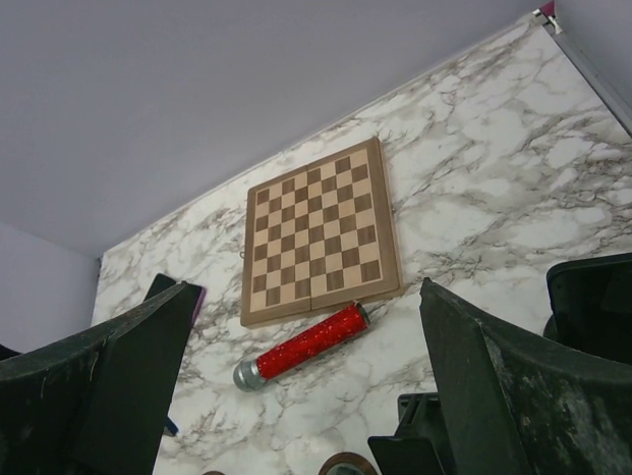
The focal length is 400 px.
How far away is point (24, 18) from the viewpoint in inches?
23.19

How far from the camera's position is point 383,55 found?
71.8 cm

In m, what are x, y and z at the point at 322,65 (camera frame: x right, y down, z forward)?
(0.011, -0.308, 0.717)

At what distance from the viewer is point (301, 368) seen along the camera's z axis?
2.020 ft

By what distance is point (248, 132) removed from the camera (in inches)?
32.26

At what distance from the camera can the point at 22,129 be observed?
739 millimetres

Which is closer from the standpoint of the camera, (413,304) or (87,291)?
(413,304)

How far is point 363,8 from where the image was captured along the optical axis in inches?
25.30

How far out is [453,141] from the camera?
647 mm

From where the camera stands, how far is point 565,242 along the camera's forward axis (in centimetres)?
49.7

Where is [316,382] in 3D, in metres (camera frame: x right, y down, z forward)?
(0.000, 0.216, 0.593)

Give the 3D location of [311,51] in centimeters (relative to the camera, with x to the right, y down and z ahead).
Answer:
(-0.7, -32.2, 69.2)

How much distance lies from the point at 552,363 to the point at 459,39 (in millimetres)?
772

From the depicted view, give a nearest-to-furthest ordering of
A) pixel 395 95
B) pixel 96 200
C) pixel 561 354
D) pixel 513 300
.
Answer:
pixel 561 354
pixel 513 300
pixel 395 95
pixel 96 200

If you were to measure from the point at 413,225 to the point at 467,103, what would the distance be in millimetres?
234

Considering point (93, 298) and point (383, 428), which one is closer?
point (383, 428)

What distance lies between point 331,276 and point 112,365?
541 mm

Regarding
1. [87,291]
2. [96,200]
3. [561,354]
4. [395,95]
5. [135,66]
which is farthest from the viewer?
[87,291]

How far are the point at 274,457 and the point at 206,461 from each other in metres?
0.134

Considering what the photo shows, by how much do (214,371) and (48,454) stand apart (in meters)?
0.672

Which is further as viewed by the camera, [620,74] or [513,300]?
[620,74]

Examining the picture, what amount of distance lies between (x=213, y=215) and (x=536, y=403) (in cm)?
86.7

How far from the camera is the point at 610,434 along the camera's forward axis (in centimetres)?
5.4
